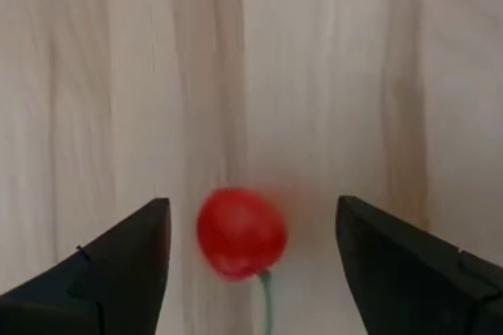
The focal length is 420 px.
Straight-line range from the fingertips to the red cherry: 0.006 m.
